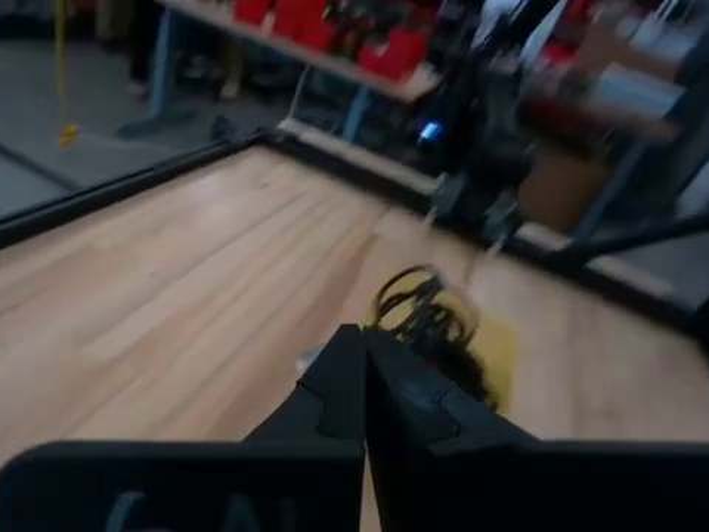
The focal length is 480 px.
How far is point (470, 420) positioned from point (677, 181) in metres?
2.974

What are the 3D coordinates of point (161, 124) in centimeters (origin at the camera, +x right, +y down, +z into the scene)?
(-126.6, -92.6, 305.7)

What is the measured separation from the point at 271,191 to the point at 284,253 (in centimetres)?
16.1

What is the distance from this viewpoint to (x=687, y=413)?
1.786 ft

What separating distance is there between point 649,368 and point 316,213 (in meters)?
0.461

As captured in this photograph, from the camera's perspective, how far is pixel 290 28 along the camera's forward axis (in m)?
2.190

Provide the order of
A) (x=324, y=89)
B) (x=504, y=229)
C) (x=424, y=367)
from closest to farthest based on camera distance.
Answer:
(x=424, y=367), (x=504, y=229), (x=324, y=89)

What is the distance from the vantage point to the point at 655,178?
2493 millimetres

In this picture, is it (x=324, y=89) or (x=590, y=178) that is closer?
(x=590, y=178)

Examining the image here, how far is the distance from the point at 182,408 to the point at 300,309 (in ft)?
0.550

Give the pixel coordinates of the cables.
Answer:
[429,319]

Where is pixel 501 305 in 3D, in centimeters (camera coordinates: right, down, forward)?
(18.4, 4.9, 61.6)

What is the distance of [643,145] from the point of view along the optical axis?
88.13 inches

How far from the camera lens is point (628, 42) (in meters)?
2.192

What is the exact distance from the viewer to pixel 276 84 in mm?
3686

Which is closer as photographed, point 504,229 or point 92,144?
point 504,229

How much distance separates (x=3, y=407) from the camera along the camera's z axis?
0.944 ft

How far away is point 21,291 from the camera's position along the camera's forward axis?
1.212 feet
